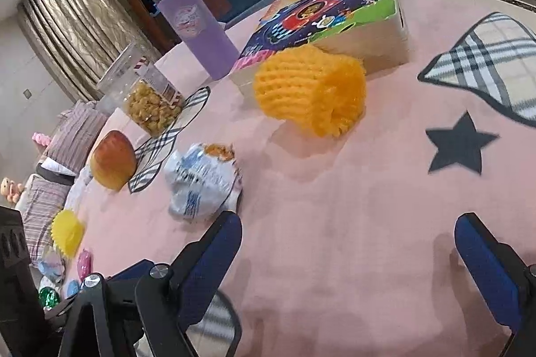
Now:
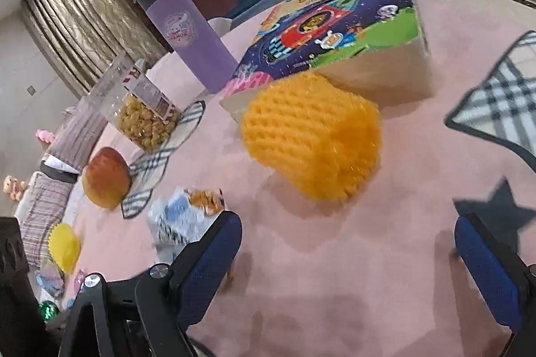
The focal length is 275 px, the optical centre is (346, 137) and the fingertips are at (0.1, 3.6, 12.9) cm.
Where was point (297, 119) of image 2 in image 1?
[300, 72]
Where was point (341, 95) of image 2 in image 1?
[334, 56]
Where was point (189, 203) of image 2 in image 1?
[204, 153]
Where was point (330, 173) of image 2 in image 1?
[325, 112]
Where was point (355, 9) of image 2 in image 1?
out of view
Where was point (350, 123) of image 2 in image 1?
[341, 73]
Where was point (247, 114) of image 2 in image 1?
[258, 74]
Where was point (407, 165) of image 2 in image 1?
[387, 109]
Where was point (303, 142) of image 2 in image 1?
[305, 87]
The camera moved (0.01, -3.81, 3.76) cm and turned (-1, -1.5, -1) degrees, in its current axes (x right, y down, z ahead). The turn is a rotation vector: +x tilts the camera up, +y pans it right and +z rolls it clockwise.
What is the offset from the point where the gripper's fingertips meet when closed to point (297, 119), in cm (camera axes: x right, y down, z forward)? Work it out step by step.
In image 1: (300, 72)
Lens distortion: small
Corrected for the turn = (300, 72) rotated by (1, 1.5, 1) degrees = (308, 66)
Parallax in y = 66 - 119 = -53 px
Pixels from centre = 66 - 137 = -71 px
Depth = (focal length * move down - pixels from centre * move ahead) / parallax = (275 * (-3.81) - (-71) * 3.76) / (-53) = (-1047.75 - (-266.96)) / (-53) = -780.79 / (-53) = 14.7 cm
Right of the camera = (x - centre x) * depth / focal length = (297 - 346) * 14.7 / 275 = -2.6 cm
Down from the camera = (y - centre y) * depth / focal length = (119 - 137) * 14.7 / 275 = -1.0 cm
Offset = (right, down, depth) - fingertips = (-2.6, -1.0, 14.7) - (0.1, 3.6, 12.9) = (-2.7, -4.6, 1.8) cm
Between the fingers? no
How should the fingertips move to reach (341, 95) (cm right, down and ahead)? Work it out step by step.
In image 1: (334, 56)
Lens distortion: too large to triangulate
Estimated depth ~ 14.7 cm
Right of the camera = (x - centre x) * depth / focal length = (341 - 346) * 14.7 / 275 = -0.3 cm
Down from the camera = (y - centre y) * depth / focal length = (95 - 137) * 14.7 / 275 = -2.2 cm
Offset = (right, down, depth) - fingertips = (-0.3, -2.2, 14.7) - (0.1, 3.6, 12.9) = (-0.4, -5.8, 1.8) cm
Between the fingers? no
